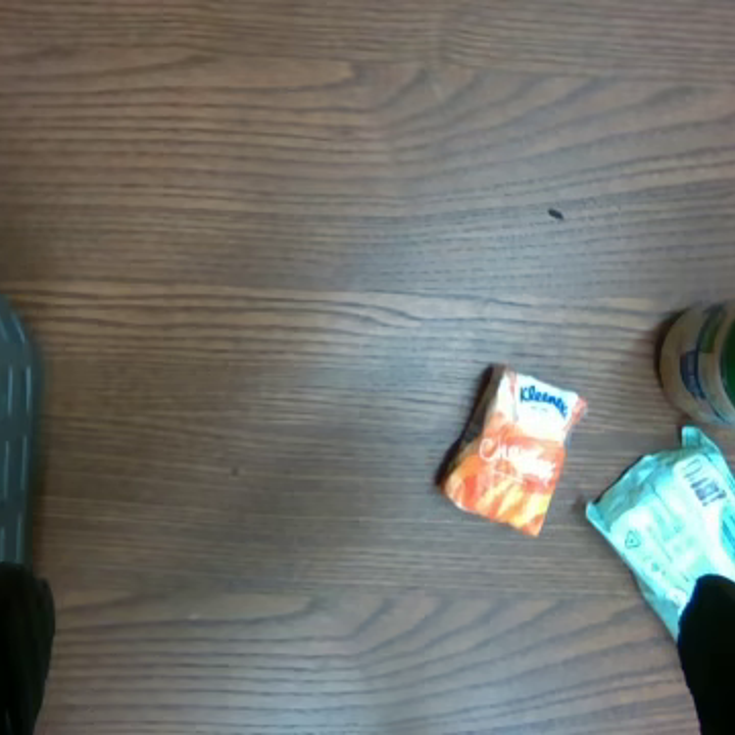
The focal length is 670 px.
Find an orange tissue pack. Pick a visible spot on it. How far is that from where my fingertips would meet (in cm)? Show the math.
Where the fingertips would meet: at (355, 604), depth ≈ 9.5 cm
Orange tissue pack: at (507, 456), depth ≈ 32.7 cm
Ahead = object depth − fingertip depth = 32.7 − 9.5 = 23.2 cm
Right of the fingertips ≈ 7.3 cm
Down from the fingertips ≈ 0.9 cm
Distance = √(ahead² + right² + down²) = √(23.2² + 7.3² + 0.9²) = 24.3 cm
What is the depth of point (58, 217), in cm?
34.8
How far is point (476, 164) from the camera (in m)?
0.36
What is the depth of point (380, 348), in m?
0.35
